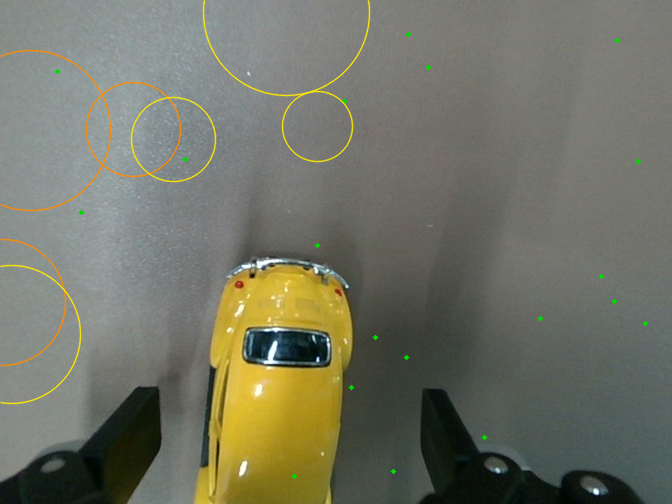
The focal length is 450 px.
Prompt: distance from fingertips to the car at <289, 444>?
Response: 3.6 cm, roughly.

